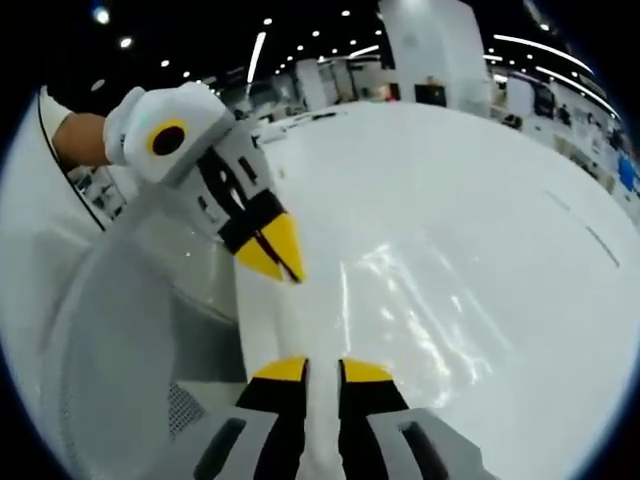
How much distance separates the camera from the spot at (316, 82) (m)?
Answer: ~3.770 m
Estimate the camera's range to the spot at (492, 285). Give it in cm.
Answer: ~15.9 cm
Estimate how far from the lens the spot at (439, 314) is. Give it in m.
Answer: ~0.159 m
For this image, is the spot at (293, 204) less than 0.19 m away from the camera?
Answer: no
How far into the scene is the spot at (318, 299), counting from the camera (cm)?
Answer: ~20.2 cm
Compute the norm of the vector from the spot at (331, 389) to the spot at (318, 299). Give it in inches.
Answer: ~3.5 in
